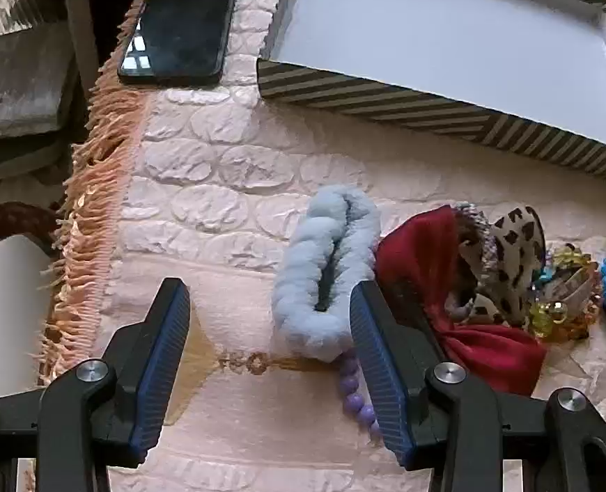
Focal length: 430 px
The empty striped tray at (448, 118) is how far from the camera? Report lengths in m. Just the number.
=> 0.242
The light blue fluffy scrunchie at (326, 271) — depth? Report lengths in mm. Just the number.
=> 192
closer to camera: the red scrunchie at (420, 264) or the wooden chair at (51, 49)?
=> red scrunchie
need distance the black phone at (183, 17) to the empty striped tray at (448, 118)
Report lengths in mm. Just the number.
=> 205
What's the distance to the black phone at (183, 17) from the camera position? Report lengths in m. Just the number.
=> 0.280
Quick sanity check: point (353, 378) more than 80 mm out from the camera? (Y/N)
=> Y
